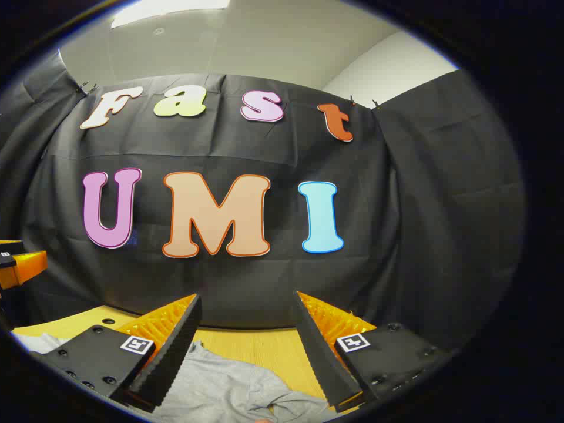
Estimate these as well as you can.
Estimate the distance between the camera and pixel (295, 156). Use centimeters. Tell me briefly. -> About 76.2 cm from the camera.
Need the farther of pixel (281, 157) and the table at (258, 346) from the camera. Tell me briefly. -> Pixel (281, 157) is the farther one.
How far is the table at (258, 346) to pixel (118, 154)? Use centimeters. Tell me briefly. -> The distance is about 92.9 cm.
If you stretched a string from pixel (243, 126) straight to pixel (141, 133), how long would it be? Use centimeters. Tell me briefly. -> It comes to 43.0 cm.
Say the depth of pixel (118, 154). Use centimeters. Tell me briefly. -> Pixel (118, 154) sits about 47.8 cm away.
Give me the range from the camera to pixel (386, 236). Use centimeters. Tell me briefly. -> It's roughly 79.9 cm from the lens.
Along the viewing direction, how far away is pixel (137, 127)? Use centimeters. Tell me briefly. -> Estimated at 51.9 cm.
the depth at pixel (243, 126)? Use centimeters. Tell me briefly. -> 71.2 cm.
